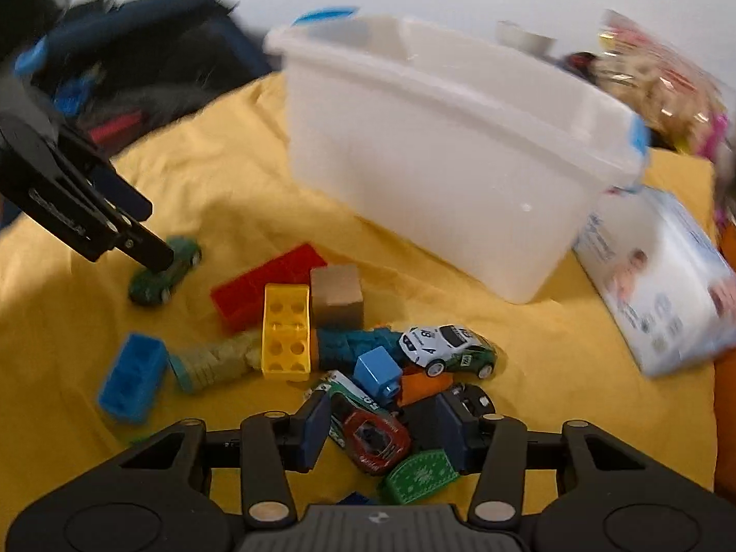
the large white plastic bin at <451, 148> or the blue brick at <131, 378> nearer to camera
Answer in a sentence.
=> In this photo, of the large white plastic bin at <451, 148> and the blue brick at <131, 378>, the one closer to the camera is the blue brick.
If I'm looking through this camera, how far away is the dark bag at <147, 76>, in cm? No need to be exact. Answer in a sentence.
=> The estimated depth of the dark bag at <147, 76> from the camera is 71cm.
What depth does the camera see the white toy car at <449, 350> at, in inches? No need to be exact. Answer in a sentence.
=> In this image, the depth of the white toy car at <449, 350> is roughly 8in.
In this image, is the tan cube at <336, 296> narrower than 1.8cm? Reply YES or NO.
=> NO
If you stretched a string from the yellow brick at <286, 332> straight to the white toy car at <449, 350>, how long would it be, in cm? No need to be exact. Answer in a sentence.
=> Measured point to point, the yellow brick at <286, 332> and the white toy car at <449, 350> are 9cm apart.
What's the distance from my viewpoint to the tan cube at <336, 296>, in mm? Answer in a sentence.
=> The depth of the tan cube at <336, 296> is 217mm.
